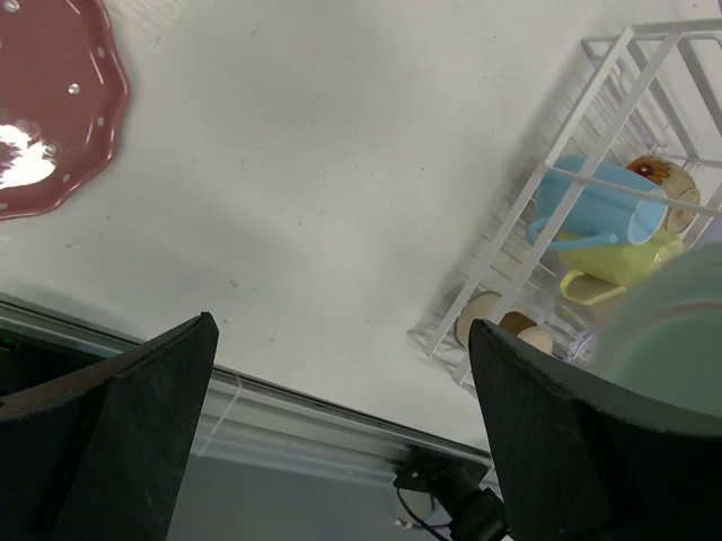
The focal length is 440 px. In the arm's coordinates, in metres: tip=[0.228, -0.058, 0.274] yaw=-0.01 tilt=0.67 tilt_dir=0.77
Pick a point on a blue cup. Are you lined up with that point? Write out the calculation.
Blue cup: at (605, 216)
Where the gripper would land, going straight down: (197, 174)
Offset right in the image ~ 0.350 m
Offset up in the image ~ -0.050 m
Image right, in the arm's axes = (cos(yaw), sin(yaw)) = (cos(-0.01), sin(-0.01)) = (1.000, -0.010)
Image up, in the arm's axes = (-sin(yaw), cos(yaw)) = (0.010, 1.000)
Move = offset right * image right + offset up * image up = 0.350 * (1.000, -0.010) + (-0.050) * (0.010, 1.000) = (0.349, -0.054) m
New position = tip + move = (0.228, -0.058) + (0.349, -0.054) = (0.577, -0.112) m
Distance to move = sqrt(0.349**2 + (-0.054)**2) = 0.353 m
Lined up (within 0.02 m)? 0.353 >= 0.02, so no
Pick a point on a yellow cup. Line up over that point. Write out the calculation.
Yellow cup: at (602, 273)
Where the gripper would land, going straight down: (197, 174)
Offset right in the image ~ 0.403 m
Offset up in the image ~ -0.129 m
Image right, in the arm's axes = (cos(yaw), sin(yaw)) = (cos(-0.01), sin(-0.01)) = (1.000, -0.010)
Image up, in the arm's axes = (-sin(yaw), cos(yaw)) = (0.010, 1.000)
Move = offset right * image right + offset up * image up = 0.403 * (1.000, -0.010) + (-0.129) * (0.010, 1.000) = (0.402, -0.133) m
New position = tip + move = (0.228, -0.058) + (0.402, -0.133) = (0.630, -0.191) m
Distance to move = sqrt(0.402**2 + (-0.133)**2) = 0.423 m
Lined up to begin with (within 0.02 m)? 0.423 >= 0.02, so no
